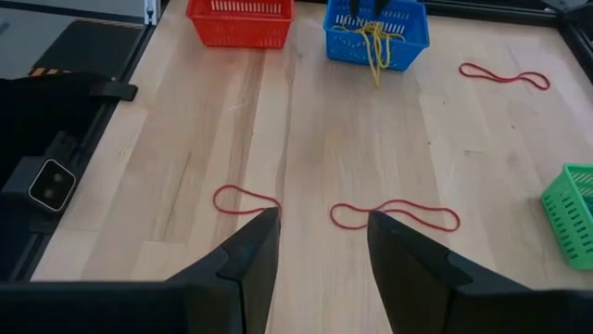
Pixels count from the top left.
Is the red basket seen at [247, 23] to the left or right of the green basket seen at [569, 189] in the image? Left.
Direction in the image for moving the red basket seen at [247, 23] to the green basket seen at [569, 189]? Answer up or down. Down.
